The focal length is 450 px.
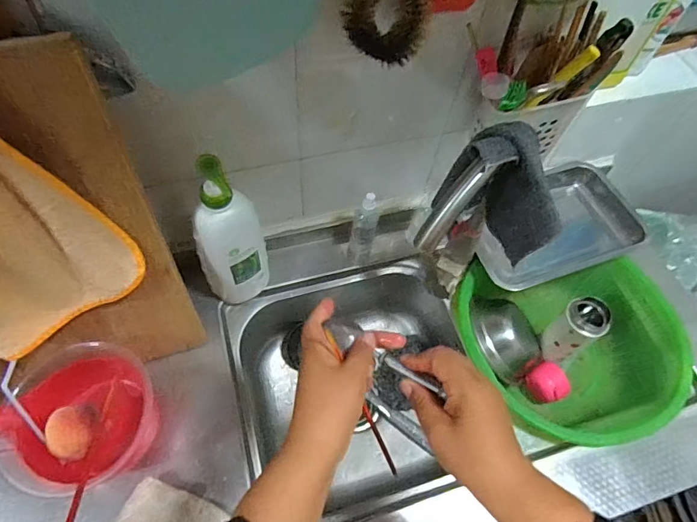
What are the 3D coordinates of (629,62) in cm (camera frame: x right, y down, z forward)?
(43.7, -30.9, 69.8)

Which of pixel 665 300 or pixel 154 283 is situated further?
pixel 665 300

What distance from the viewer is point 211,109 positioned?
1.875ft

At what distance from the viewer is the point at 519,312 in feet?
2.60

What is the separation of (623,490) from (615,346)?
0.27m

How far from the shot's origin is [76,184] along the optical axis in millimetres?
431

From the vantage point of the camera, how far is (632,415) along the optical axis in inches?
28.44

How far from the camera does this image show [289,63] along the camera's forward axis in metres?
0.50

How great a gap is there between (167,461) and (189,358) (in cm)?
14.0

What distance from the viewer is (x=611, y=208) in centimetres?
81.4

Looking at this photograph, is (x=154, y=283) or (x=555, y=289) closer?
(x=154, y=283)

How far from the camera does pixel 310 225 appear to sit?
753 mm

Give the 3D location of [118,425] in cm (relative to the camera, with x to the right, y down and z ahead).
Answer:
(-30.5, 21.8, 59.5)

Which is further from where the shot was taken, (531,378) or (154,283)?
(531,378)

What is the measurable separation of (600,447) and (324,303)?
1.610ft

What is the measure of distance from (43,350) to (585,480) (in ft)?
2.42

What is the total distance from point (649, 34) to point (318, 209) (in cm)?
56.1

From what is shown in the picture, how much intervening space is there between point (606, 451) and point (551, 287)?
13.23 inches

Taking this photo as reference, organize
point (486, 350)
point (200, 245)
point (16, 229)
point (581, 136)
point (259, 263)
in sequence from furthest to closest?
point (581, 136) → point (486, 350) → point (259, 263) → point (200, 245) → point (16, 229)

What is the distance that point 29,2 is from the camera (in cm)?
34.6

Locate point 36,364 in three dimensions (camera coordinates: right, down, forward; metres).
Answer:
(-0.376, 0.124, 0.540)

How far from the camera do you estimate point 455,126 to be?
2.150 ft

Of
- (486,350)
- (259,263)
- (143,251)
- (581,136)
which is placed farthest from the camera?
(581,136)
